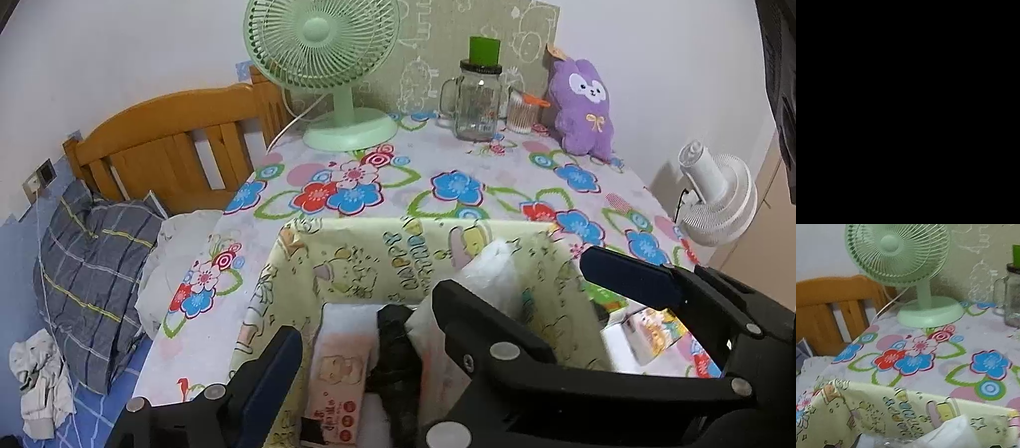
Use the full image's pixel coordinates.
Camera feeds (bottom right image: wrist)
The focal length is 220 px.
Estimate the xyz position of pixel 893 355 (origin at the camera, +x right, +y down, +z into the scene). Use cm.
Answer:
(-2.8, 4.0, 43.8)

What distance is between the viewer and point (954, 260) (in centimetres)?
59.4

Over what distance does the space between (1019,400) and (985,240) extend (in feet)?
1.436

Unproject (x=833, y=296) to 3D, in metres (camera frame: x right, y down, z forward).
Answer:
(-0.278, -0.160, 0.788)

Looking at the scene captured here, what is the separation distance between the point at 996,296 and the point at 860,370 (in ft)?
1.411

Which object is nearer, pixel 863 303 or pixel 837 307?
pixel 863 303

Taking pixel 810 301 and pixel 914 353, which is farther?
pixel 810 301

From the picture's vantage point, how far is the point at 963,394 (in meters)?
0.311

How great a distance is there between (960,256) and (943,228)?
0.223 meters

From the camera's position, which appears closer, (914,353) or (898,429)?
(898,429)

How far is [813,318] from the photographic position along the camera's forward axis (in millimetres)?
899

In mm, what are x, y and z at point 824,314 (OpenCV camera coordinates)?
(-343, -102, 863)

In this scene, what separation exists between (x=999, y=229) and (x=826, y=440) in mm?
595

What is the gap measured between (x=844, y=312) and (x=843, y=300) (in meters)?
0.057

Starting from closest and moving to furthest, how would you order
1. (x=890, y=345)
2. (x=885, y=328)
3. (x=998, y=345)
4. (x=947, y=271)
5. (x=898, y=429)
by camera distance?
(x=898, y=429), (x=998, y=345), (x=890, y=345), (x=885, y=328), (x=947, y=271)

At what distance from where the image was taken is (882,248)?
400 mm

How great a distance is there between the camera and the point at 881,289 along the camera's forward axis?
0.688 metres

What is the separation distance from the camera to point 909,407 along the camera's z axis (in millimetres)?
195

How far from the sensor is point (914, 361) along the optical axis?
1.336 feet

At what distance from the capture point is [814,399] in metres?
0.209

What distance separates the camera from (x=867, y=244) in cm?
41.0

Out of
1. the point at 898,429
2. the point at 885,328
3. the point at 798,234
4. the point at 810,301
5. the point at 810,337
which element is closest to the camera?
the point at 898,429

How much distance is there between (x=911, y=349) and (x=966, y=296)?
0.290 m
